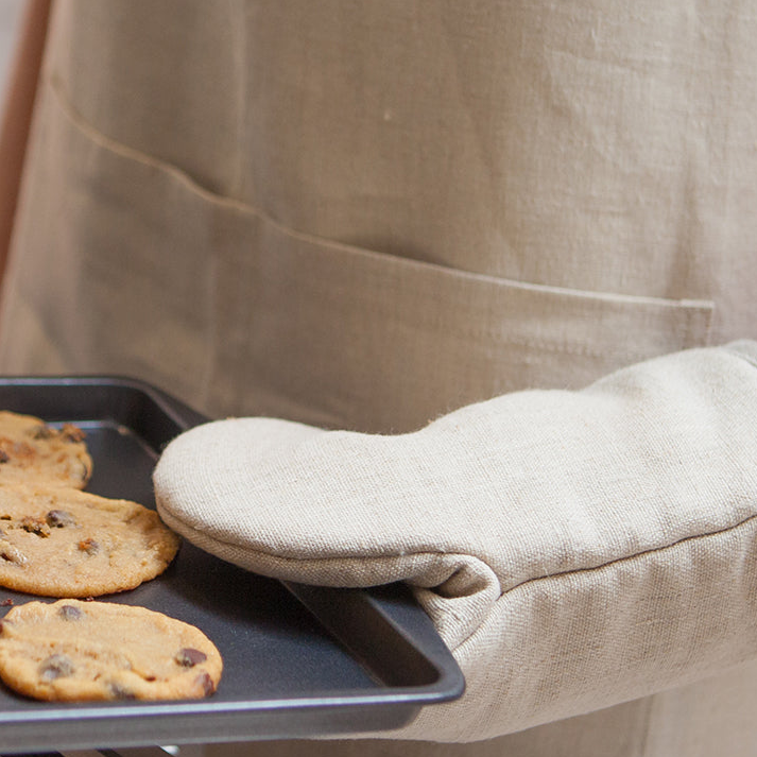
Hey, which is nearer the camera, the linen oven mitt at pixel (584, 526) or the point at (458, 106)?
The linen oven mitt at pixel (584, 526).

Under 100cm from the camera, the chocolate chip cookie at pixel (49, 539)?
Yes.

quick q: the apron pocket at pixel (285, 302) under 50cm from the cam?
No.

